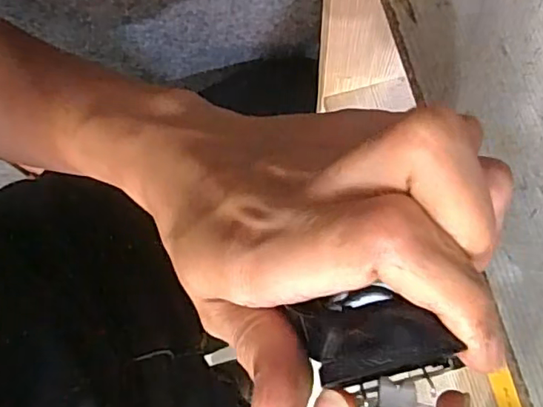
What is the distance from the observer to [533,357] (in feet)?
0.732

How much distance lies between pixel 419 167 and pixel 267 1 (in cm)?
54.4

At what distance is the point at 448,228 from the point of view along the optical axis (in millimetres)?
138

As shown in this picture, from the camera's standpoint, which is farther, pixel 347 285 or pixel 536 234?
pixel 536 234

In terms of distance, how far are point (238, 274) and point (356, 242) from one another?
43mm

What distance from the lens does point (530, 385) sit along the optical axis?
8.71 inches

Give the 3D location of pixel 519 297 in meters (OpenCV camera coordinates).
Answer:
(0.102, 0.038, 0.229)

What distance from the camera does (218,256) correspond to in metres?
0.171

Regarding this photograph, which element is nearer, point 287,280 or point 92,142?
point 287,280

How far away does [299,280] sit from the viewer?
0.150m

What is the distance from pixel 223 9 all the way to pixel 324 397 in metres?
0.547

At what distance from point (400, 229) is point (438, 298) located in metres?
0.020

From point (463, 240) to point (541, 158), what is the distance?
0.128 m

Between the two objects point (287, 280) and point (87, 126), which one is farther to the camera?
point (87, 126)

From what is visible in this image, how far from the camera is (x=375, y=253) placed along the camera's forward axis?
13.3 cm

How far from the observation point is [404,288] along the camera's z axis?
0.451 ft

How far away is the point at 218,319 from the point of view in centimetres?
18.7

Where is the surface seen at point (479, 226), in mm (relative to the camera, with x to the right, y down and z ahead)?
(52, 6, 139)

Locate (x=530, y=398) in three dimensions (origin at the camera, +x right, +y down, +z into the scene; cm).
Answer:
(10.2, 7.7, 22.0)

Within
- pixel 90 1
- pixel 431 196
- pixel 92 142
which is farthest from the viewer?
pixel 90 1

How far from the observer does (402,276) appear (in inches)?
5.27

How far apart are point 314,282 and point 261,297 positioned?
2.0cm

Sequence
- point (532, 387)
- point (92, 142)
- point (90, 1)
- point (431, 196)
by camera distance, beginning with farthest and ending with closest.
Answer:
point (90, 1) → point (92, 142) → point (532, 387) → point (431, 196)
